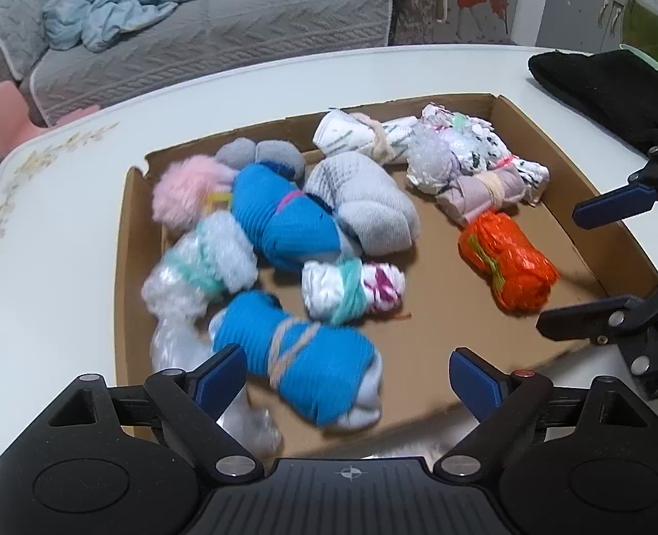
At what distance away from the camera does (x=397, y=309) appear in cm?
23.1

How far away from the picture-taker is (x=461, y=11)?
1240mm

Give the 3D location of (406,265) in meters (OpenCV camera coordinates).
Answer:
(0.051, -0.002, 0.249)

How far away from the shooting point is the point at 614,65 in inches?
12.96

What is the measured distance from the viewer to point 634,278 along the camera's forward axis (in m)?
0.197

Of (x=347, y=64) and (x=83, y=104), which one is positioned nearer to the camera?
(x=347, y=64)

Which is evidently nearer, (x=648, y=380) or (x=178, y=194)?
(x=648, y=380)

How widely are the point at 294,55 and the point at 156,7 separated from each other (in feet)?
1.539

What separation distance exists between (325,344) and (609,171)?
35.3cm

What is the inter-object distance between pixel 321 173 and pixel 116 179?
0.220m

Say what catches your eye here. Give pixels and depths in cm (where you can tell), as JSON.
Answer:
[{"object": "cardboard tray", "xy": [576, 231]}, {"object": "blue sock roll", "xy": [301, 359], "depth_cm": 17.2}]

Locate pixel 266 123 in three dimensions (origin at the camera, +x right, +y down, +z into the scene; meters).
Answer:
(-0.050, -0.112, 0.281)

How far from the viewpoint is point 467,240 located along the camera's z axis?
0.238 m

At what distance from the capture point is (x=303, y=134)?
0.965ft

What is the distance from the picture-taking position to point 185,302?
20.4 centimetres

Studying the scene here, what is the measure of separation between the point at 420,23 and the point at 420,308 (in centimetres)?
122.8

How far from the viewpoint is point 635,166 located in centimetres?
31.8

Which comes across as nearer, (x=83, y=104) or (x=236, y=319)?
(x=236, y=319)
